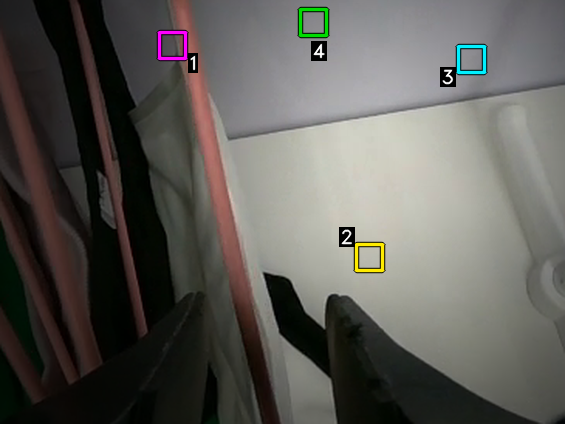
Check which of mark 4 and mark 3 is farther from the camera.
Mark 3, by depth.
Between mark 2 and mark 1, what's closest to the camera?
Going with mark 1.
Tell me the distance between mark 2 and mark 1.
Just about 24.8 centimetres.
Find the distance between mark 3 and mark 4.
About 17.4 centimetres apart.
